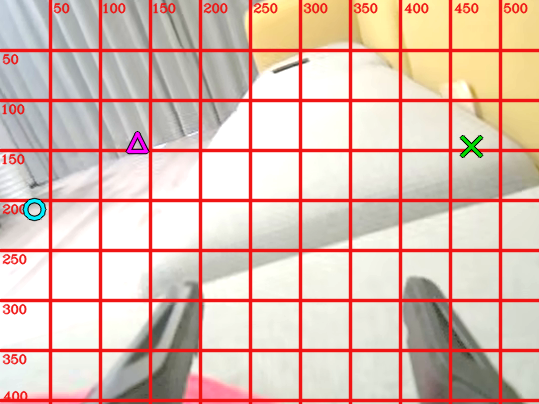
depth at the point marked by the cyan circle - 3.21 m.
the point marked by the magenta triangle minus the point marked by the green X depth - 3.25 m.
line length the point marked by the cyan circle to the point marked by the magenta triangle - 0.98 m.
